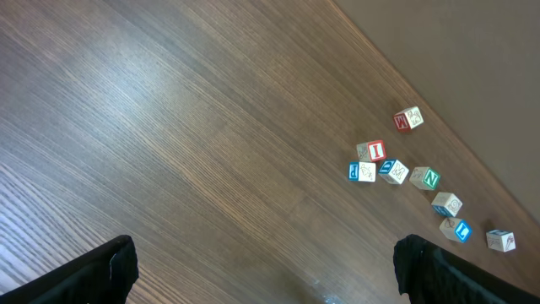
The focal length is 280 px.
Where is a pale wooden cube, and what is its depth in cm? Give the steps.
Position in the image: (501, 241)
Edges: (499, 230), (502, 250)
Span in pixels = √((502 − 499)² + (250 − 230)²) = 20 px
True span ≈ 3.7 cm
Depth = focal length × true span ÷ span in pixels = 280 × 3.7 ÷ 20 = 51.8 cm
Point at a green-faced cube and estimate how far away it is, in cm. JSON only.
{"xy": [424, 178], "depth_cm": 46.1}
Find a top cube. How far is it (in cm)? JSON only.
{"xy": [407, 118], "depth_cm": 45.9}
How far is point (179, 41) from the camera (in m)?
0.40
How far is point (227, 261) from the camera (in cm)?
39.2
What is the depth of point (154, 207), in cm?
37.3
